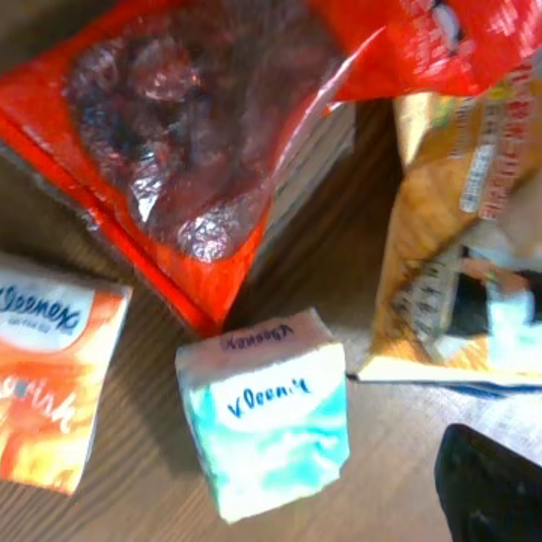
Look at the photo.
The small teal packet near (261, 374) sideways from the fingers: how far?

Right by 1.9 centimeters.

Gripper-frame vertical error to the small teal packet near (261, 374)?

Down by 2.5 centimeters.

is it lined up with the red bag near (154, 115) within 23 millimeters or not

No.

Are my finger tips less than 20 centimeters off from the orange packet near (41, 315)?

Yes.

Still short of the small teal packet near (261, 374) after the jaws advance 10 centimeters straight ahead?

No.

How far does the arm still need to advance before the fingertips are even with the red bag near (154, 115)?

7.8 centimeters.

